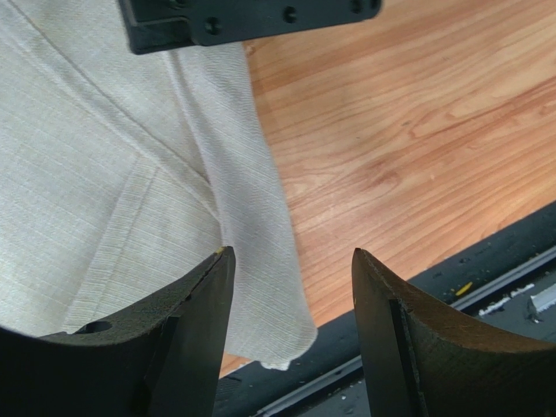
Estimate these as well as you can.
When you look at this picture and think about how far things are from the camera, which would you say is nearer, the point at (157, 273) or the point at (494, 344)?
point at (494, 344)

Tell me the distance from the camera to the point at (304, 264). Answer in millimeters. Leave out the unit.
200

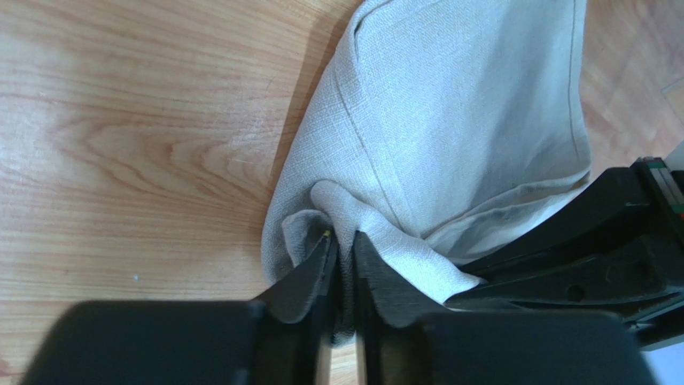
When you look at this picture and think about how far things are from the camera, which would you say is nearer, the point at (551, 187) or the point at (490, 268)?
point at (490, 268)

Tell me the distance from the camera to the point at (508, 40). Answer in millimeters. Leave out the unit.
199

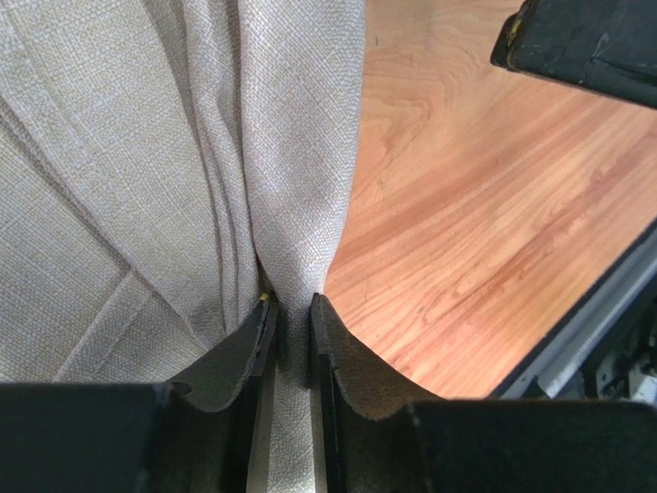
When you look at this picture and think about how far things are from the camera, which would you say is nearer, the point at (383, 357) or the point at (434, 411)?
point at (434, 411)

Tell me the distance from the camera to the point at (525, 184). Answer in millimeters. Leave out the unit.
255

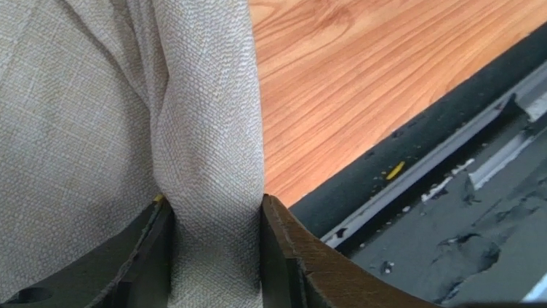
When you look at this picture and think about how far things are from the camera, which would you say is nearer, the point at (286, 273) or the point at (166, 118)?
point at (286, 273)

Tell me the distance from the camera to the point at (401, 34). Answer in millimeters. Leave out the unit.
203

